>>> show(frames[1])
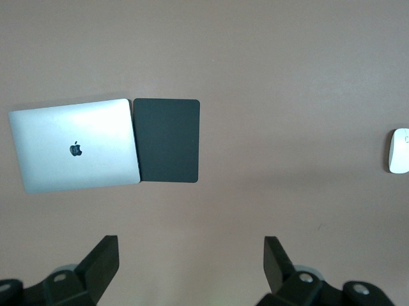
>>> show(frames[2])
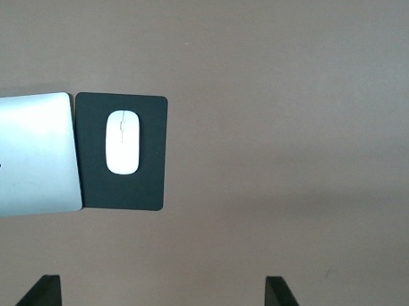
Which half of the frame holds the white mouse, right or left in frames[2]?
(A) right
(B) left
(B) left
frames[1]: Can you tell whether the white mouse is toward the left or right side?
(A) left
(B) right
(B) right
